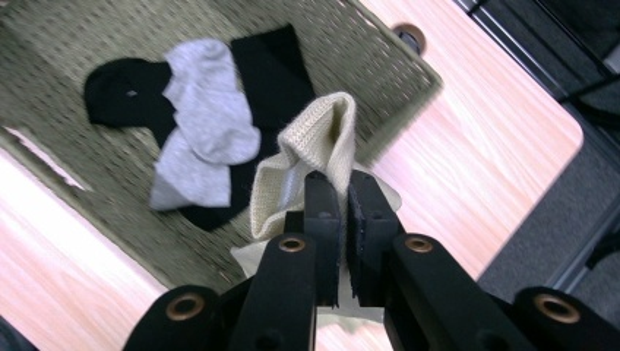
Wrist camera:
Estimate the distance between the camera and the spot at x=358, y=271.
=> 3.2 inches
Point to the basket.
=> x=380, y=81
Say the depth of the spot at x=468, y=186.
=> 14.8 inches
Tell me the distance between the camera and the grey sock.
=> 12.5 inches
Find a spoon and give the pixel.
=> not in this picture
